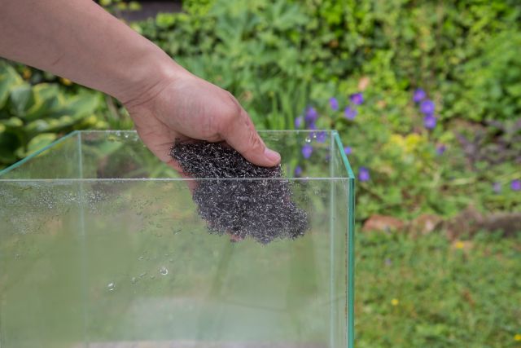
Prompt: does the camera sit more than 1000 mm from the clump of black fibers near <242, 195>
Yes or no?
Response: no

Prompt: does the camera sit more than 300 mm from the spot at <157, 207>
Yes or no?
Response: yes

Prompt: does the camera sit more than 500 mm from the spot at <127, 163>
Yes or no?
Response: yes

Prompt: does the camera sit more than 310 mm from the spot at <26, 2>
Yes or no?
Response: yes

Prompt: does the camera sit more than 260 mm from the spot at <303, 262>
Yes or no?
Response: yes

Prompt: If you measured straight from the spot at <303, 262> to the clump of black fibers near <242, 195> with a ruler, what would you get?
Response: The distance is about 2.9 in.

